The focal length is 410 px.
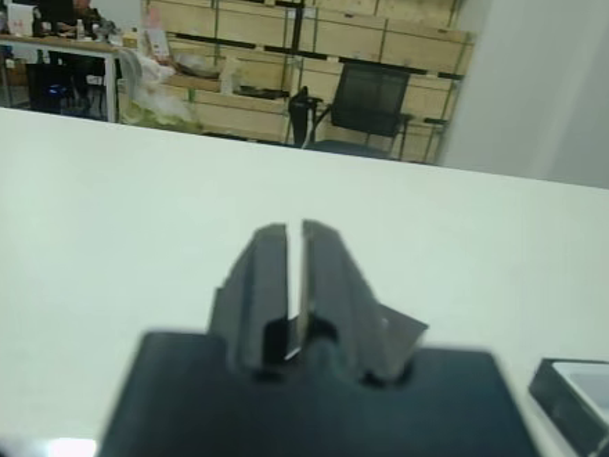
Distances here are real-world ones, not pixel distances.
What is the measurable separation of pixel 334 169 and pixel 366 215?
0.18 meters

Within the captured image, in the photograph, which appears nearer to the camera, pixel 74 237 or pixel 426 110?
pixel 74 237

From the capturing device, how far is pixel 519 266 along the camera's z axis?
36.6 cm

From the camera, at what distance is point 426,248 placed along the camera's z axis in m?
0.37

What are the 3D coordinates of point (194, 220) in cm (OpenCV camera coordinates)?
(-9.8, -0.7, 36.2)

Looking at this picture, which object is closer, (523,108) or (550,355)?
(550,355)

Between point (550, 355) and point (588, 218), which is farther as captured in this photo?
point (588, 218)

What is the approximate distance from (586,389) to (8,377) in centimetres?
27.3

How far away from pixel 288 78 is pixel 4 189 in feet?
7.69

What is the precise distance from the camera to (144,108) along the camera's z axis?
2115 millimetres

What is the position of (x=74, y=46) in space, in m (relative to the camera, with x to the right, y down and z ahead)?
(-1.395, -1.099, 2.524)

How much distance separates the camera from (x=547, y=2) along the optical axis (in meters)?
2.02

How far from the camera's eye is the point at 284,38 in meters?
2.55

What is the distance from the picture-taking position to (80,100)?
3334mm

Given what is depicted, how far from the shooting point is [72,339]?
0.20m

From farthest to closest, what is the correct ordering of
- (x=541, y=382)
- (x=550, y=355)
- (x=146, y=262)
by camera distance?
(x=146, y=262) > (x=550, y=355) > (x=541, y=382)

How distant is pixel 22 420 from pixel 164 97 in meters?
2.29

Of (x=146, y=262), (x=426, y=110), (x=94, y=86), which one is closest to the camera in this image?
(x=146, y=262)

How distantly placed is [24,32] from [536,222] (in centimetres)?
343.3

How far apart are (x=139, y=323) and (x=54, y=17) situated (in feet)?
12.42

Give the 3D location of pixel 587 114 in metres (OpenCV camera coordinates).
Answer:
(1.346, -0.539, 2.040)

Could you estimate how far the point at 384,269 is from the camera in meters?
0.32

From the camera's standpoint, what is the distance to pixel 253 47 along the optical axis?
101.63 inches
